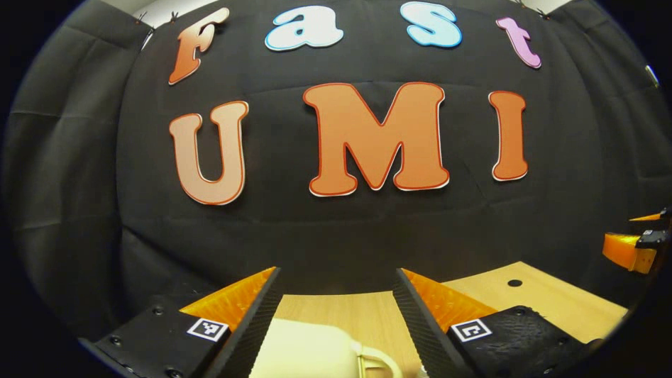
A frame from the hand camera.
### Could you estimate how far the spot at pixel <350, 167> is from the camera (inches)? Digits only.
23

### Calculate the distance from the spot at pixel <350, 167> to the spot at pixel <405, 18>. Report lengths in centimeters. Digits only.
59

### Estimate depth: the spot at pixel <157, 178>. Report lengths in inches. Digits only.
23

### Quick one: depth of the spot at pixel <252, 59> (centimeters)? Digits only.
56

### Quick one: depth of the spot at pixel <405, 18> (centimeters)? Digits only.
51

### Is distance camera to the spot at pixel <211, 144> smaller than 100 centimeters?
Yes.

